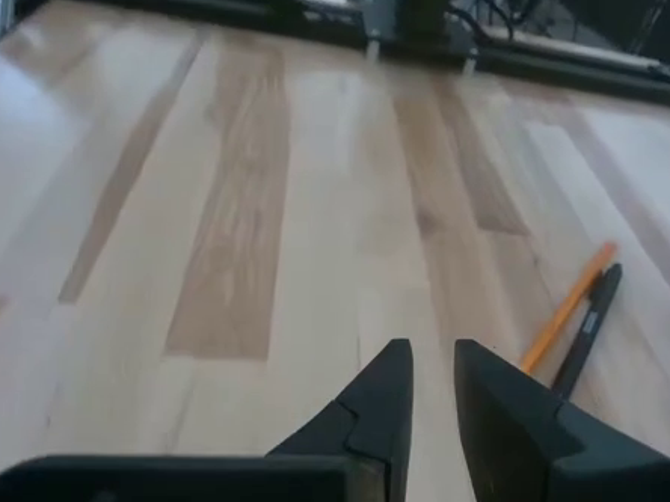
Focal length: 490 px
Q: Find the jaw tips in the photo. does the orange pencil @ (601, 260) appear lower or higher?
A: higher
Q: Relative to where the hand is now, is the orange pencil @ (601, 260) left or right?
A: right
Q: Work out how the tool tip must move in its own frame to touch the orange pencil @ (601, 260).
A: right by 5.3 inches, down by 2.1 inches, forward by 8.7 inches
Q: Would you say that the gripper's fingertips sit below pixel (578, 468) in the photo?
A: no
